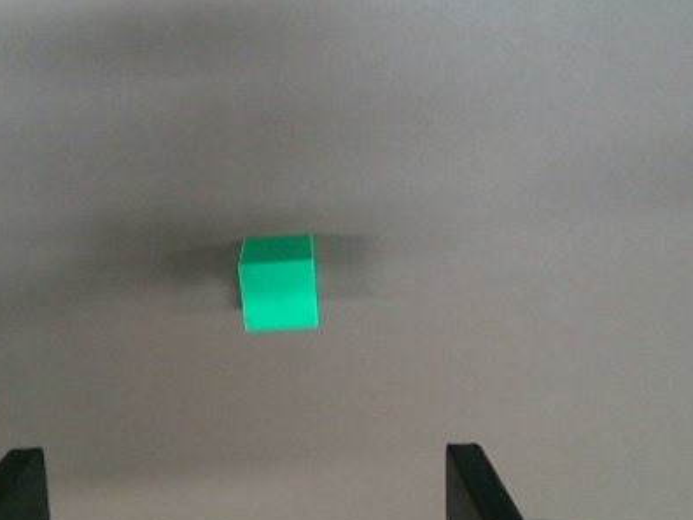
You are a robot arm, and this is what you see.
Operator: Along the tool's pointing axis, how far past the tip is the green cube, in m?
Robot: ~0.158m
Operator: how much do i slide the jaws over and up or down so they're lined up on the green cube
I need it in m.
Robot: 0.004m to the right and 0.016m up
